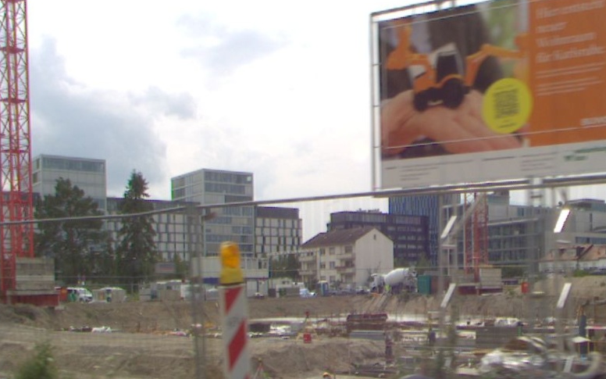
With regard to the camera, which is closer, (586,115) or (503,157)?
(586,115)

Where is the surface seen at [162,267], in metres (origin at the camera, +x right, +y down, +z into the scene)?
(-1.35, 0.75, 7.71)

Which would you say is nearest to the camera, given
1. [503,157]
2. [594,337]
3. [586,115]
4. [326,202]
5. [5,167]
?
[326,202]

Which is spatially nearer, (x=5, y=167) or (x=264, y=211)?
(x=264, y=211)

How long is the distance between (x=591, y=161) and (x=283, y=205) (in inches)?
130

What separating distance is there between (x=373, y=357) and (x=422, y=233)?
125 feet

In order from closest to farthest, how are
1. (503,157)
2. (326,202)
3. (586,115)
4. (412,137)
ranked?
(326,202) → (586,115) → (503,157) → (412,137)

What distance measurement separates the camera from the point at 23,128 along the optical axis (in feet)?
249

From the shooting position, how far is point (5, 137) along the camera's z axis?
7626 cm

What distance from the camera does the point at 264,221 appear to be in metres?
6.85

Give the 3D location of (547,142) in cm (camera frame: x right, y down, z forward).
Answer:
(261, -49, 808)

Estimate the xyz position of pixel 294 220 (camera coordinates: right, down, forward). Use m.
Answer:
(-0.07, 0.26, 6.70)

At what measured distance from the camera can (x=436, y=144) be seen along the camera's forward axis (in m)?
8.86

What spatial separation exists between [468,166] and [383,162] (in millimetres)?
1147

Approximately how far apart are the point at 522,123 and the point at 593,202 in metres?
3.25

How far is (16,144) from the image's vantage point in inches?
2968

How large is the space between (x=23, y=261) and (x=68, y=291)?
955 centimetres

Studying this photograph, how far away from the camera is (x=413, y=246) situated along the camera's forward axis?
6121mm

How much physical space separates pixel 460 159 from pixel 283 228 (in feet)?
8.99

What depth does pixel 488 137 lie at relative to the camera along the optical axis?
8470 millimetres

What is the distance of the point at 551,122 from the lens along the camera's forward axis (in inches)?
318

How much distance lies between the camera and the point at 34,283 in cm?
7308
